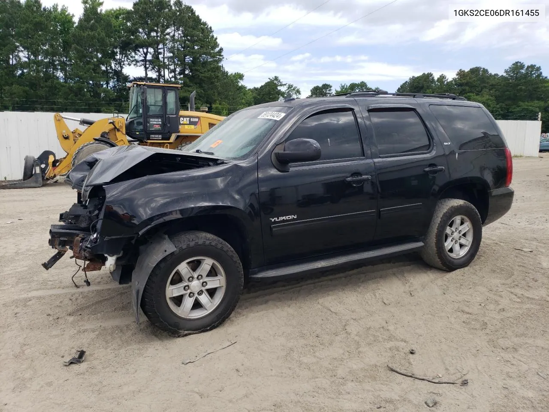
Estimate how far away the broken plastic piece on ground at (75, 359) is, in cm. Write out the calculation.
Opposite edges: (65, 366), (84, 350)
Real span ≈ 18.7 cm
Apparent span = √((84 − 65)² + (366 − 350)²) = 25 px
Focal length ≈ 440 px
Depth = focal length × real span ÷ apparent span = 440 × 18.7 ÷ 25 = 329.1 cm
